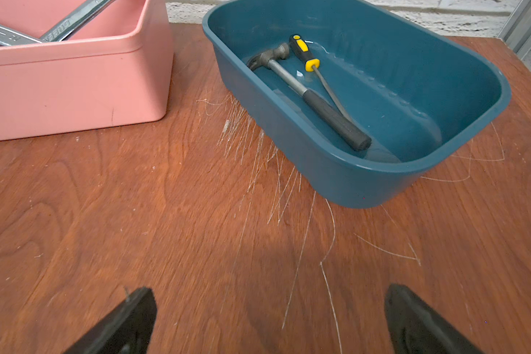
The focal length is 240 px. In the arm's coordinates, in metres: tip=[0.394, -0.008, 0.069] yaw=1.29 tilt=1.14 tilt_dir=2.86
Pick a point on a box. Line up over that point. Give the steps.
Box: pixel (48, 91)
Where the gripper would land: (275, 326)
Offset right in the picture ≈ -0.189 m
Offset up in the picture ≈ 0.147 m
Picture right, in the arm's axes = (cos(yaw), sin(yaw)) = (cos(1.29), sin(1.29)) = (0.277, 0.961)
Picture up, in the arm's axes = (-sin(yaw), cos(yaw)) = (-0.961, 0.277)
Move = offset right · picture right + offset up · picture up = -0.189 · (0.277, 0.961) + 0.147 · (-0.961, 0.277) = (-0.194, -0.141) m
Target = tip + move = (0.394, -0.008) + (-0.194, -0.141) = (0.200, -0.149) m
Distance to move = √((-0.194)² + (-0.141)²) = 0.240 m
Lined up before the move (within 0.02 m)? 0.240 ≥ 0.02, so no
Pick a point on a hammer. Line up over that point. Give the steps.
Hammer: pixel (309, 95)
Where the gripper would land: (275, 326)
Offset right in the picture ≈ 0.033 m
Offset up in the picture ≈ 0.185 m
Picture right, in the arm's axes = (cos(yaw), sin(yaw)) = (cos(1.29), sin(1.29)) = (0.277, 0.961)
Picture up, in the arm's axes = (-sin(yaw), cos(yaw)) = (-0.961, 0.277)
Move = offset right · picture right + offset up · picture up = 0.033 · (0.277, 0.961) + 0.185 · (-0.961, 0.277) = (-0.169, 0.083) m
Target = tip + move = (0.394, -0.008) + (-0.169, 0.083) = (0.225, 0.075) m
Distance to move = √((-0.169)² + 0.083²) = 0.188 m
Lined up before the move (within 0.02 m)? 0.188 ≥ 0.02, so no
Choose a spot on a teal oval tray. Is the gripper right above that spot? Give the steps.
Teal oval tray: pixel (312, 163)
Where the gripper would land: (275, 326)
Offset right in the picture ≈ 0.026 m
Offset up in the picture ≈ 0.088 m
Picture right, in the arm's axes = (cos(yaw), sin(yaw)) = (cos(1.29), sin(1.29)) = (0.277, 0.961)
Picture up, in the arm's axes = (-sin(yaw), cos(yaw)) = (-0.961, 0.277)
Move = offset right · picture right + offset up · picture up = 0.026 · (0.277, 0.961) + 0.088 · (-0.961, 0.277) = (-0.077, 0.049) m
Target = tip + move = (0.394, -0.008) + (-0.077, 0.049) = (0.317, 0.041) m
Distance to move = √((-0.077)² + 0.049²) = 0.091 m
Lined up (within 0.02 m)? 0.091 ≥ 0.02, so no
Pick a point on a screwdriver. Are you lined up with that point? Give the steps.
Screwdriver: pixel (303, 52)
Where the gripper would land: (275, 326)
Offset right in the picture ≈ 0.032 m
Offset up in the picture ≈ 0.262 m
Picture right, in the arm's axes = (cos(yaw), sin(yaw)) = (cos(1.29), sin(1.29)) = (0.277, 0.961)
Picture up, in the arm's axes = (-sin(yaw), cos(yaw)) = (-0.961, 0.277)
Move = offset right · picture right + offset up · picture up = 0.032 · (0.277, 0.961) + 0.262 · (-0.961, 0.277) = (-0.243, 0.103) m
Target = tip + move = (0.394, -0.008) + (-0.243, 0.103) = (0.151, 0.095) m
Distance to move = √((-0.243)² + 0.103²) = 0.264 m
Lined up (within 0.02 m)? 0.264 ≥ 0.02, so no
